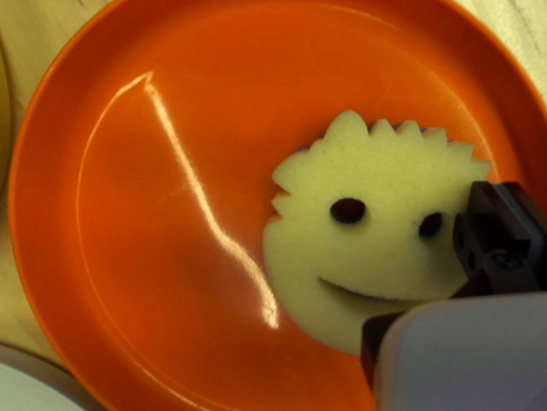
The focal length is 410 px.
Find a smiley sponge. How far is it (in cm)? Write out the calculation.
Location: (370, 174)
Edge pixels: (342, 351), (391, 126)
Size in the image = sqrt((391 - 342)^2 + (351 - 126)^2) = 230 px
Actual size: about 10.0 cm
Distance from the camera = focal length * actual size / size in the image = 410 * 10.0 / 230 = 17.8 cm
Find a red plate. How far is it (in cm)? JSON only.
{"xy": [157, 228], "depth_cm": 20.4}
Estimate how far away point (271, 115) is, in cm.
18.9
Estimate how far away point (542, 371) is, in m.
0.065
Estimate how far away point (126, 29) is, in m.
0.170
